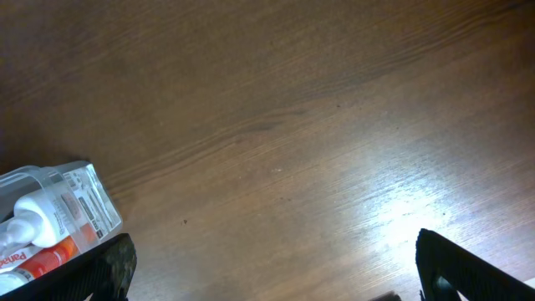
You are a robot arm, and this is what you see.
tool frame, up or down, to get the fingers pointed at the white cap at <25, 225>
down

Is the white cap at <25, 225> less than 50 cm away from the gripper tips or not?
yes

